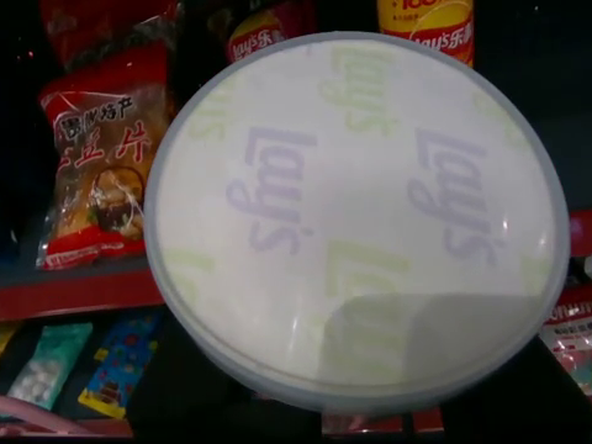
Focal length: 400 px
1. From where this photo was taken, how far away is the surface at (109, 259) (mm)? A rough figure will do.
439
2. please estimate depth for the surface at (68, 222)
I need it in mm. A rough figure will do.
451
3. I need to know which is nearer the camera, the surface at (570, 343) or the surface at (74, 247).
surface at (74, 247)
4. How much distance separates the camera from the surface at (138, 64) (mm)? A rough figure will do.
494
